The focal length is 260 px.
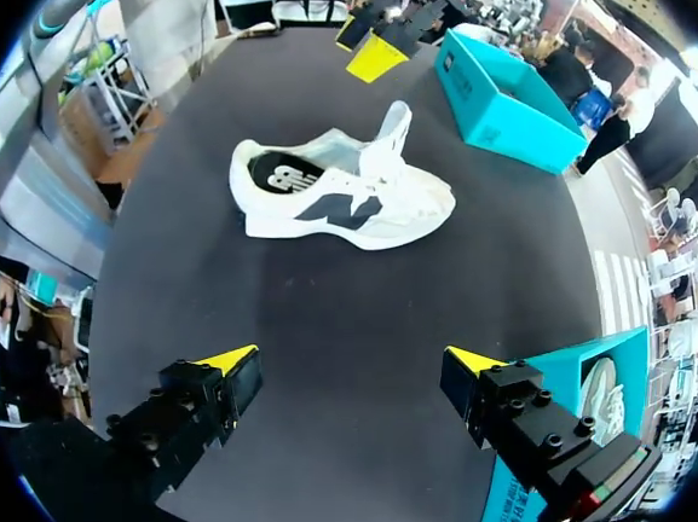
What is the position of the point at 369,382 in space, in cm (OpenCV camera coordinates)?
(2.4, 14.4, 27.8)

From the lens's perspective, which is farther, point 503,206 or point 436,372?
point 503,206

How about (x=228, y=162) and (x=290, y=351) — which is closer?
(x=290, y=351)

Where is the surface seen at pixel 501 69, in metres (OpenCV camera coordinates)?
(0.467, -0.590, 0.509)

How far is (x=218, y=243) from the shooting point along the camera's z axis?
314 mm

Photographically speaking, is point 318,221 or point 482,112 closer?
point 318,221

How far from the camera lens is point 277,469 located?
225 millimetres

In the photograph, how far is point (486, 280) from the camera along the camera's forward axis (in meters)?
0.337

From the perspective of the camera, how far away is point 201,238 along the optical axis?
0.314 meters

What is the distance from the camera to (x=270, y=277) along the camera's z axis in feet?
1.010

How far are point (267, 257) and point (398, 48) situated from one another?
0.273m

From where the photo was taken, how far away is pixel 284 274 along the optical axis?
0.311 meters

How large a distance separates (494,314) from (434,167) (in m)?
0.260

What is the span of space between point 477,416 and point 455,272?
0.951 feet

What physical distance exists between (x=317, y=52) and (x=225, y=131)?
15.11 inches

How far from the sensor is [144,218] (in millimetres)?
313

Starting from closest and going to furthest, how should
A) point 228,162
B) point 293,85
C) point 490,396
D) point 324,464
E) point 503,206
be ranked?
point 490,396 → point 324,464 → point 228,162 → point 503,206 → point 293,85

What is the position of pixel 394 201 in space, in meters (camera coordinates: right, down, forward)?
(0.052, -0.068, 0.282)

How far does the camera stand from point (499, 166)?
16.85 inches

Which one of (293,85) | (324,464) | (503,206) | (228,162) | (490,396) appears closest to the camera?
(490,396)

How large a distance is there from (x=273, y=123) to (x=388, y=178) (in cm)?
27.8

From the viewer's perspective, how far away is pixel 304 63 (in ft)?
1.613

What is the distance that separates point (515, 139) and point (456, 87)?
0.179m
